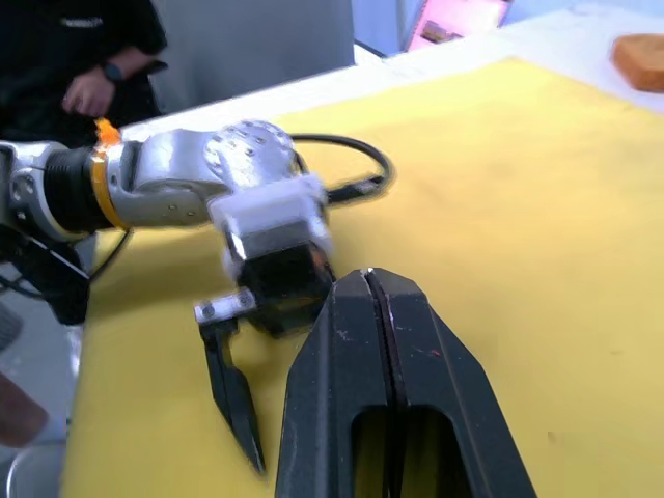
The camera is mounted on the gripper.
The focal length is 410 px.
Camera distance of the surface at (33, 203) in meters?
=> Roughly 0.256 m
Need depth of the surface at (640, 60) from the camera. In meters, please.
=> Roughly 0.504 m
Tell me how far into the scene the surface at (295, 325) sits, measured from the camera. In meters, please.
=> Roughly 0.244 m
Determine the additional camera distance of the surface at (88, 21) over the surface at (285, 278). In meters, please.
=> Roughly 0.655 m
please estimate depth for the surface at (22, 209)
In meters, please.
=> Roughly 0.258 m
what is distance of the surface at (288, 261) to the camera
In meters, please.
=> Roughly 0.203 m
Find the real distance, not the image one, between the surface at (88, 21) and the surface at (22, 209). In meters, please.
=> Roughly 0.829 m
